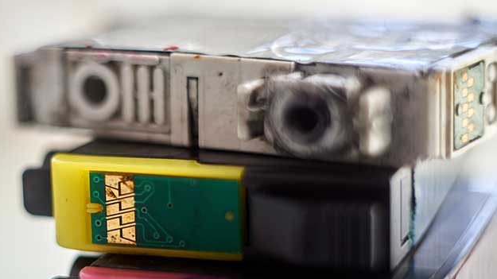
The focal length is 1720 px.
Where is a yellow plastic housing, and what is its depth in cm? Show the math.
Position in the image: (79, 198)
Edges: (52, 198), (243, 195)
Span in pixels = √((243 - 52)² + (198 - 195)²) = 191 px
True span ≈ 2.0 cm
Depth = focal length · true span / span in pixels = 1720 · 2.0 / 191 = 18.0 cm
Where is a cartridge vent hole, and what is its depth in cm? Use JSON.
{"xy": [307, 119], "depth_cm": 17.2}
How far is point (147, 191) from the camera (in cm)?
17.6
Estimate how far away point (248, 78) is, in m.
0.177
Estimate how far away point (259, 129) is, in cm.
17.5
